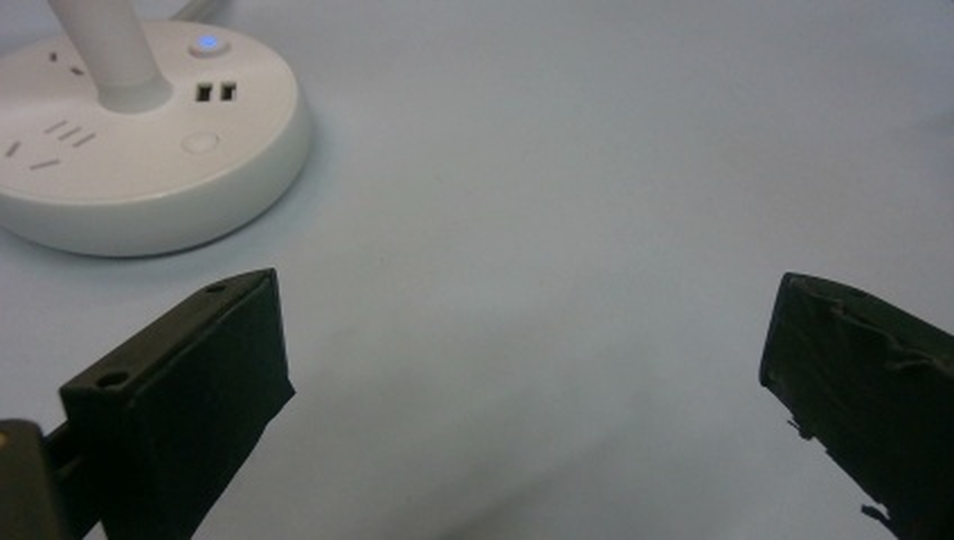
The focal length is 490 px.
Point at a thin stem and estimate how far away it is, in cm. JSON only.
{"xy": [111, 52], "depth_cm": 15.8}
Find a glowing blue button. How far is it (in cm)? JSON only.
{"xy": [205, 43], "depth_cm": 19.9}
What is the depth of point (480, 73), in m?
0.269
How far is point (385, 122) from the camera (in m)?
0.232
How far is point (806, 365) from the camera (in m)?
0.077
